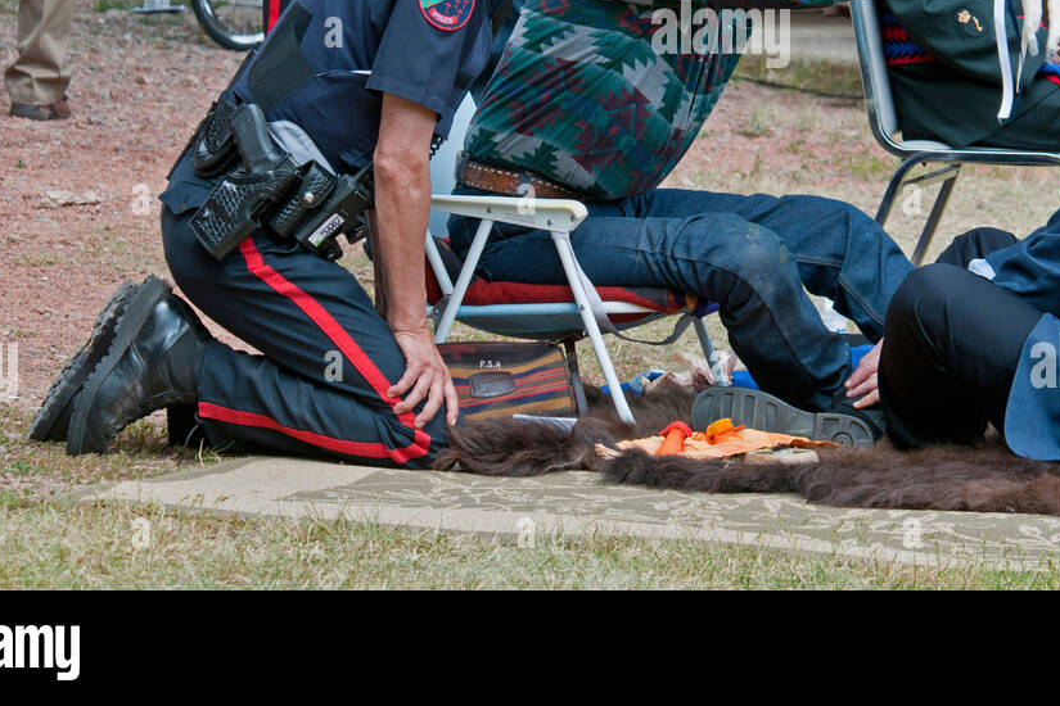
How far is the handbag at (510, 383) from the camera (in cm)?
861.7
